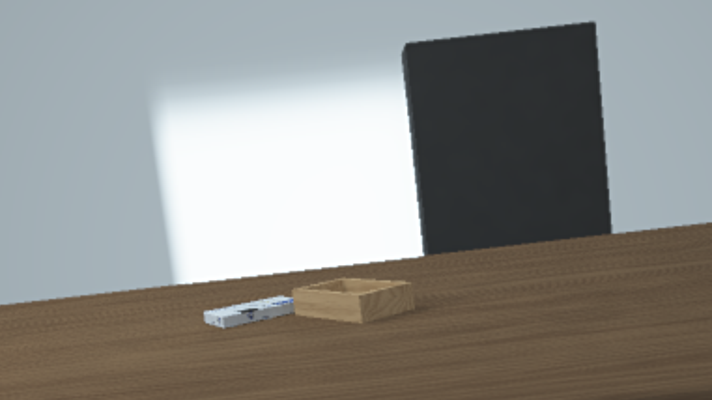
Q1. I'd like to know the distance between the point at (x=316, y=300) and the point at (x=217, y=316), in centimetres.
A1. 9.0

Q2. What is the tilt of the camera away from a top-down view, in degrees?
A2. 87

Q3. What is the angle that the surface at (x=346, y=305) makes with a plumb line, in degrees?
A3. 1

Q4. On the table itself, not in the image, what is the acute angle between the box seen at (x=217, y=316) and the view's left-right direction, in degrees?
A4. 31

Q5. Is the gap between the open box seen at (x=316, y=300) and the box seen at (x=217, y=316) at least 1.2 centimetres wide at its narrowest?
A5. nope

